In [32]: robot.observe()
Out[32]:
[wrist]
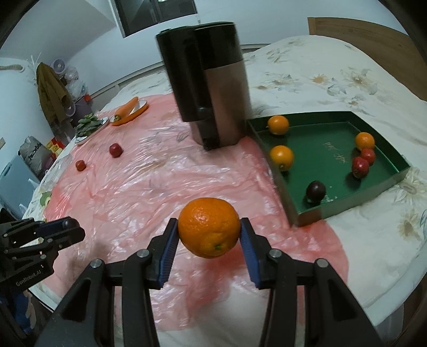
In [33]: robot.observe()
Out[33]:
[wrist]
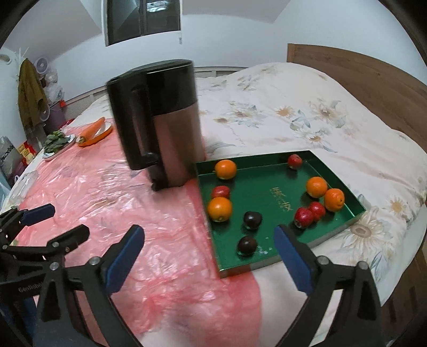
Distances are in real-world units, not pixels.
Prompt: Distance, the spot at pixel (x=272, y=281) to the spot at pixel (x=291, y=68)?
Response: about 1074 mm

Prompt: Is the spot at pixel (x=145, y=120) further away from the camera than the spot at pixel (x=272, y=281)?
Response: yes

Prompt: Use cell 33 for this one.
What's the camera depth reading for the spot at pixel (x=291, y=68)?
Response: about 739 mm

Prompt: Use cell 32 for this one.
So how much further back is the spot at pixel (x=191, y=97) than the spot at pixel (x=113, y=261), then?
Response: about 41 mm

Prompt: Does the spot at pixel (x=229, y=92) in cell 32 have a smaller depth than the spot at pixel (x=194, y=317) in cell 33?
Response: no

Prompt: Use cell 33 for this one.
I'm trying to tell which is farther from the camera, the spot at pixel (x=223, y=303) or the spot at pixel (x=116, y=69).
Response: the spot at pixel (x=116, y=69)

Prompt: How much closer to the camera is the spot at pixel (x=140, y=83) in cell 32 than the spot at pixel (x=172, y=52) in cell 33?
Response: 416 mm

